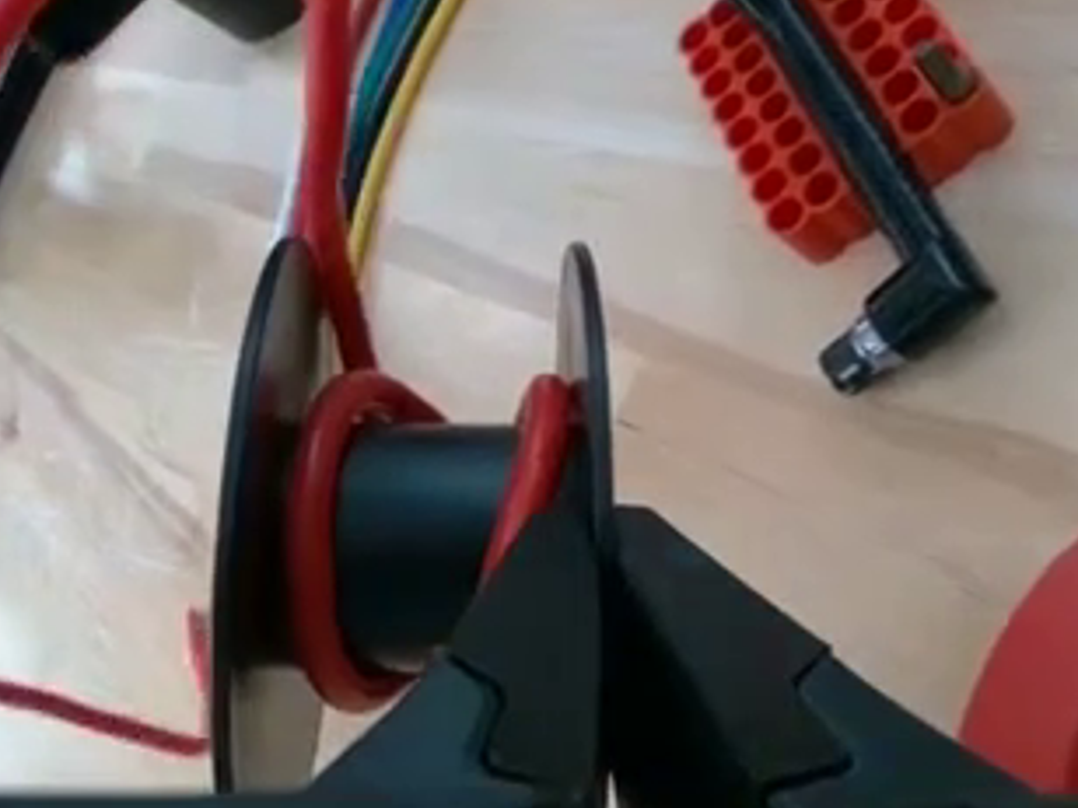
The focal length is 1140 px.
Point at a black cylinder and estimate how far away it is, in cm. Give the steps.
Location: (421, 470)
Endpoints: (387, 665), (434, 429)
Apparent size = √((434 − 387)² + (665 − 429)²) = 241 px
Physical size ≈ 2.6 cm
Distance from the camera = focal length × physical size ÷ apparent size = 1140 × 2.6 ÷ 241 = 12.3 cm
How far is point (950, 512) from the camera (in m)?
0.19
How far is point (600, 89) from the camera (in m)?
0.29
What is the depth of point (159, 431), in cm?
38.4
